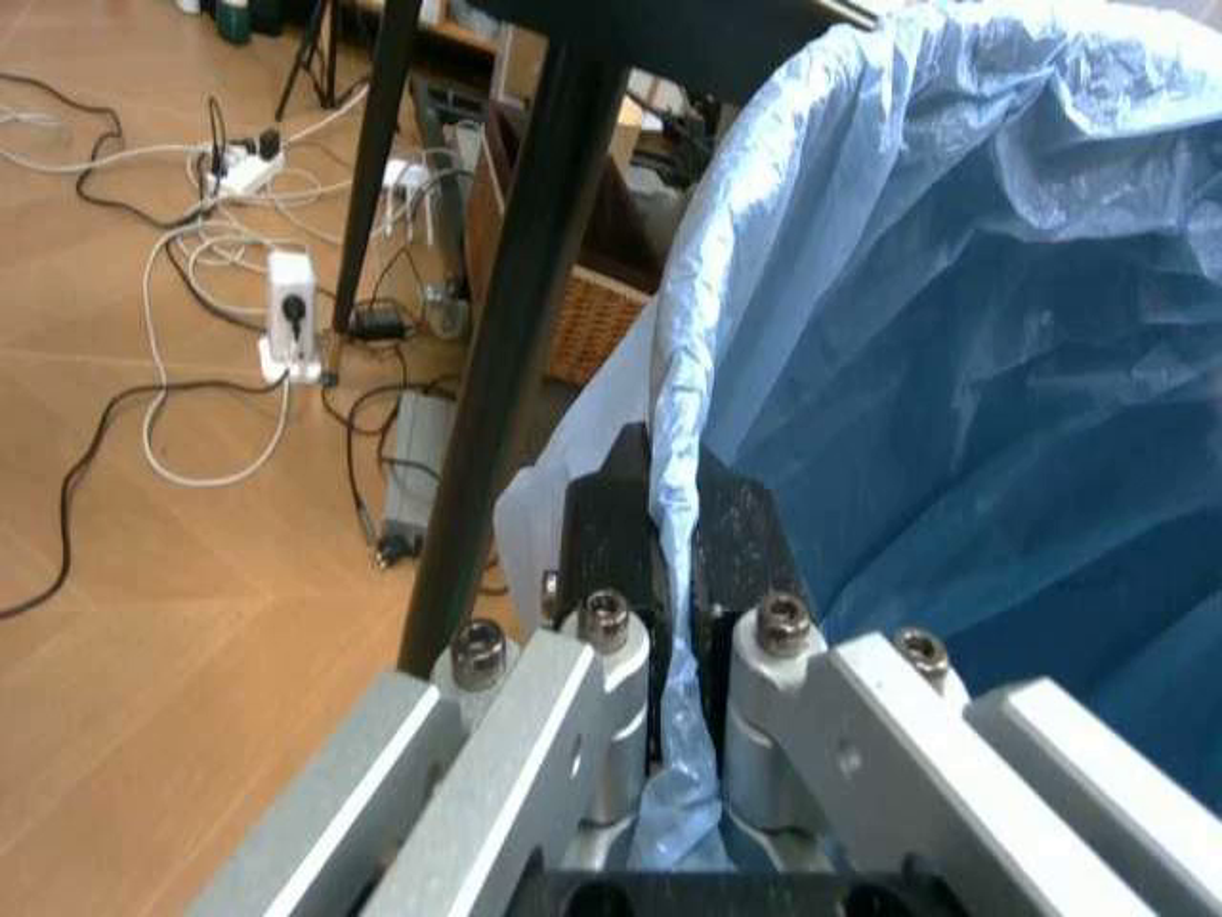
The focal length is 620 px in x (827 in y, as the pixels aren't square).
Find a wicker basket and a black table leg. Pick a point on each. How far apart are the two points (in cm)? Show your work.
Wicker basket: at (617, 272), depth ≈ 109.9 cm
Black table leg: at (579, 94), depth ≈ 31.2 cm
Difference in the image plane ≈ 11.6 cm
Depth difference = 109.9 - 31.2 = 78.7 cm
Straight-line distance = √(difference in the image plane² + depth difference²) = √(11.6² + 78.7²) = 79.6 cm
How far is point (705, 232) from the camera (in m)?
0.11
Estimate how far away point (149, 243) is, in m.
1.19
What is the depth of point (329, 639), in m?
0.85
